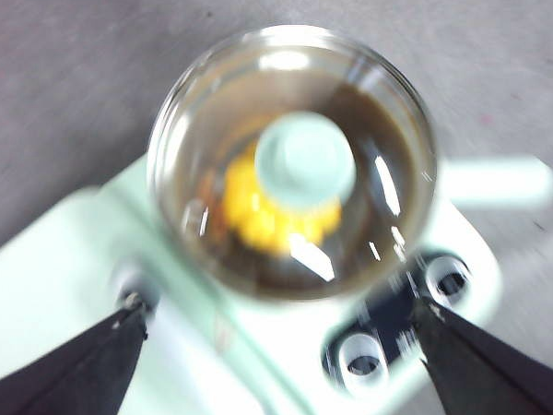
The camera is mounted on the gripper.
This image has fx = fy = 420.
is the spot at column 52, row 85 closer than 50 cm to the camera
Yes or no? Yes
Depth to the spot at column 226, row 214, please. Looks like 24.0 cm.
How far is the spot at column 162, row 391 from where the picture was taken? Looks like 26.2 cm.
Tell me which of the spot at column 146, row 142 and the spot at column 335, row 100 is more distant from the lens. The spot at column 146, row 142, I'd say.
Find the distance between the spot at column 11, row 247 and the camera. Its depth is about 27.1 cm.
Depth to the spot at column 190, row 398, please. 26.2 cm.
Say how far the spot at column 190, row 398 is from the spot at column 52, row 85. roughly 29.1 cm
